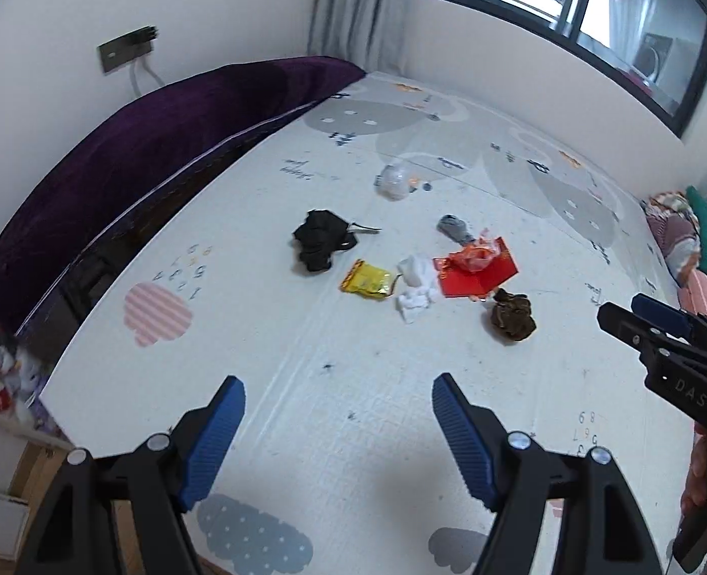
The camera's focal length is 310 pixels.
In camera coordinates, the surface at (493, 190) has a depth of 72.7 centimetres.
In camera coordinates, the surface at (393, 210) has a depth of 62.5 centimetres.
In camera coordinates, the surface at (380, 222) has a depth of 60.0 centimetres.
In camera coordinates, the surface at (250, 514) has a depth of 29.5 centimetres.
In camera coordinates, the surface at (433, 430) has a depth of 39.1 centimetres.
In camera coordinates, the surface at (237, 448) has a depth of 34.3 centimetres.
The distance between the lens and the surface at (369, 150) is 74.6 centimetres.
